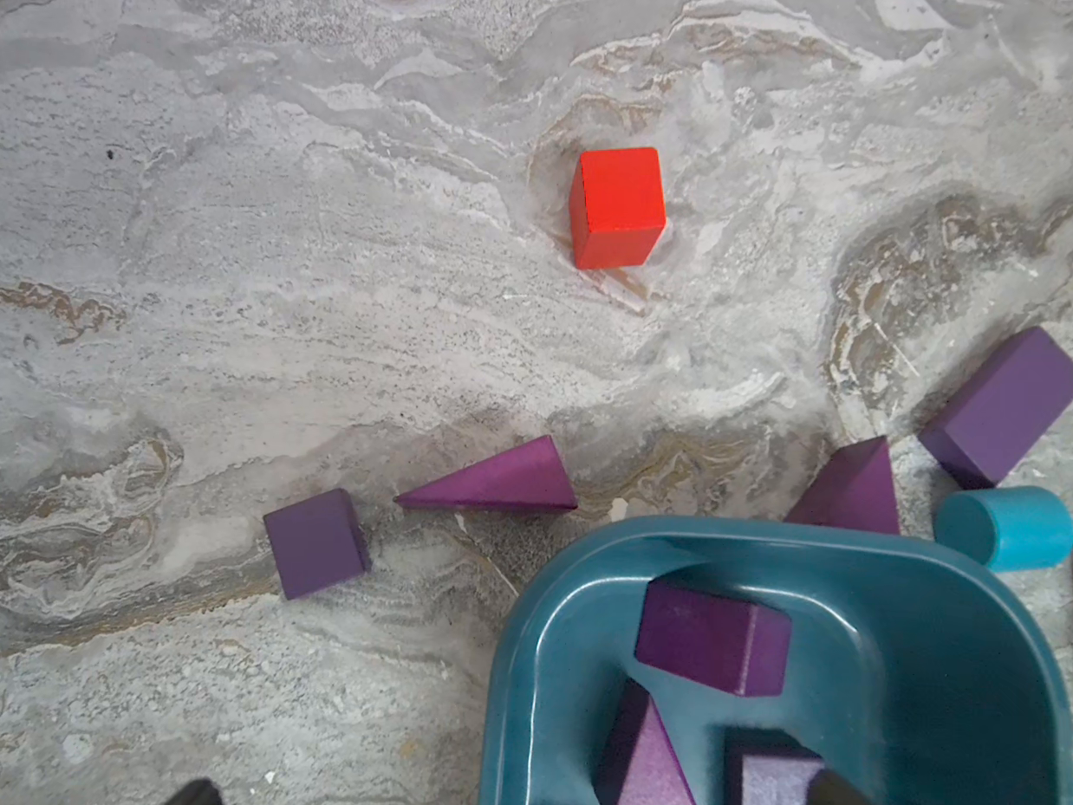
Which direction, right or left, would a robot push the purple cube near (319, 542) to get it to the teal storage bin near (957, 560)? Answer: right
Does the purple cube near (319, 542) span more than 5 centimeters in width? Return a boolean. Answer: false
